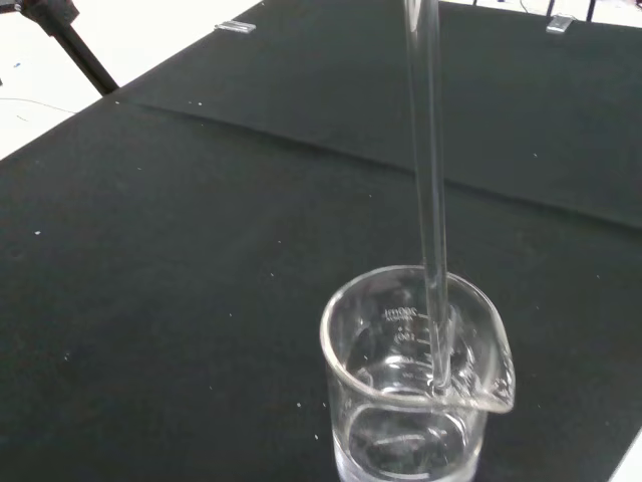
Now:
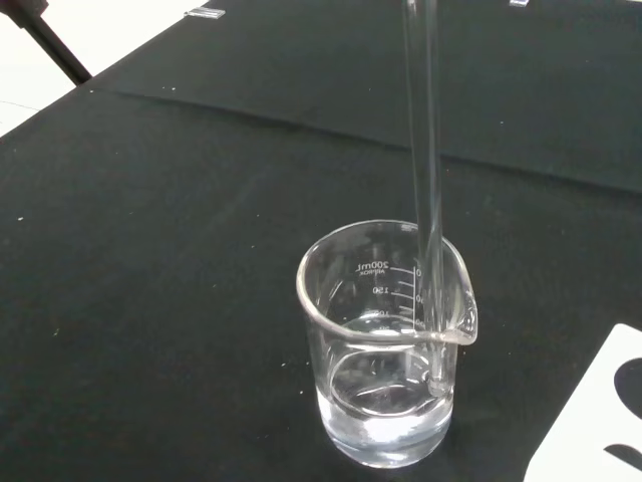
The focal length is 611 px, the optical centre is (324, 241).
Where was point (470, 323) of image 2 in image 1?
[506, 387]
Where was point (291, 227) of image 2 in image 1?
[312, 256]
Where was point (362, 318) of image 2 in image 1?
[385, 362]
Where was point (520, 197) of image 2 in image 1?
[553, 235]
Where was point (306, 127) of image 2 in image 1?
[332, 150]
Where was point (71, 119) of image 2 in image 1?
[95, 132]
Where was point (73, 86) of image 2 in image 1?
[99, 97]
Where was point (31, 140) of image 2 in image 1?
[53, 151]
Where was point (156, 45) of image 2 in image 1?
[184, 58]
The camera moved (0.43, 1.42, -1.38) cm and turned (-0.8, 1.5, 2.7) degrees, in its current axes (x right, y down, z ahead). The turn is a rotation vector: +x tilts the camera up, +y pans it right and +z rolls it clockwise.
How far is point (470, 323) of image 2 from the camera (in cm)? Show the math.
In image 1: (506, 387)
Lens distortion: small
Corrected for the turn = (506, 387) rotated by (0.8, -1.5, -2.7) degrees = (495, 369)
Shift in y = 369 - 323 = 46 px
Pixels from centre = 369 - 241 = 128 px
Depth = (focal length * move down - pixels from centre * move ahead) / shift = (611 * 1.42 - 128 * (-1.38)) / 46 = (867.62 - (-176.64)) / 46 = 1044.26 / 46 = 22.7 cm
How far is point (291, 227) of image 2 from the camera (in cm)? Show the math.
In image 1: (312, 256)
Lens distortion: small
Corrected for the turn = (312, 256) rotated by (0.8, -1.5, -2.7) degrees = (297, 248)
Shift in y = 248 - 227 = 21 px
Pixels from centre = 248 - 241 = 7 px
Depth = (focal length * move down - pixels from centre * move ahead) / shift = (611 * 1.42 - 7 * (-1.38)) / 21 = (867.62 - (-9.66)) / 21 = 877.28 / 21 = 41.8 cm
